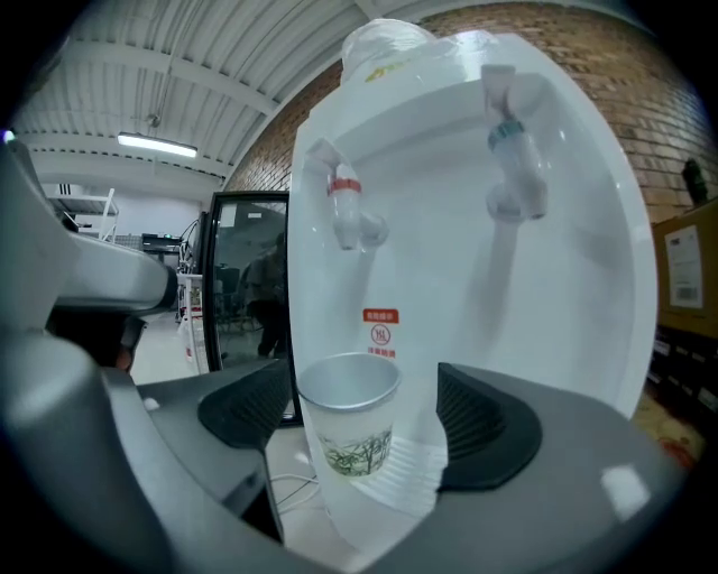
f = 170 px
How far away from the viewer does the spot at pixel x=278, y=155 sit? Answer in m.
It's about 1.038 m away.

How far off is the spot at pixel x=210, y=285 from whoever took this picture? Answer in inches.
It's about 21.5 in away.

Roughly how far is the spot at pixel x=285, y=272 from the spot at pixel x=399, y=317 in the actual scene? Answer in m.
Estimated: 0.620 m.

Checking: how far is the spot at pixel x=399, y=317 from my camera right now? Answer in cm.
Looks like 13.5 cm.

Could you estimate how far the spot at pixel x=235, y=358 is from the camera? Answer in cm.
57.9 cm.

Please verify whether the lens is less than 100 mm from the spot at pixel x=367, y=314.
no

